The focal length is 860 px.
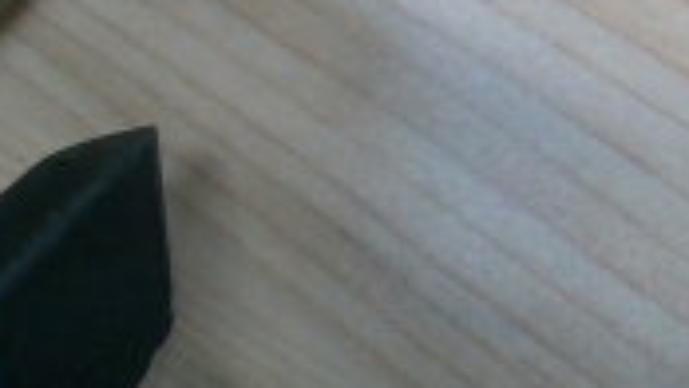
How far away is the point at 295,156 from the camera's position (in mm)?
112

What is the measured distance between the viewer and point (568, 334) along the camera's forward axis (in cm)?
9.9

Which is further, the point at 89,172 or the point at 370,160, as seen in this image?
the point at 370,160

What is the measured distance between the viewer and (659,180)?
0.347 feet

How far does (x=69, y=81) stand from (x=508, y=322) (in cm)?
6.6

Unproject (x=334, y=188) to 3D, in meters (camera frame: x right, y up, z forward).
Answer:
(-0.001, 0.001, 0.109)

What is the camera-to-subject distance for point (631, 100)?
0.111 m

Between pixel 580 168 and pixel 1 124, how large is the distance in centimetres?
7.6

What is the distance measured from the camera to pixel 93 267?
0.257 ft

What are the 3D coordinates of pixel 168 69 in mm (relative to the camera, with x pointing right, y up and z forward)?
(-24, 17, 119)

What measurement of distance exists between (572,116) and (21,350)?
0.072m

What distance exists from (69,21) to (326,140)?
42mm

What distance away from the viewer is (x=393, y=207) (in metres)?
0.107

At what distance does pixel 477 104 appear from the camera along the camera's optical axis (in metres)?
0.112

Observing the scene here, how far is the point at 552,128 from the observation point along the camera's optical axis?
11.0cm

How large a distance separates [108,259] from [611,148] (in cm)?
6.3

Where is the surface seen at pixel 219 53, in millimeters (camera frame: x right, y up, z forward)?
(-17, 19, 119)

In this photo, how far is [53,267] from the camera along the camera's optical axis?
7.2 cm

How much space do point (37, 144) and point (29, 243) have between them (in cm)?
4.8
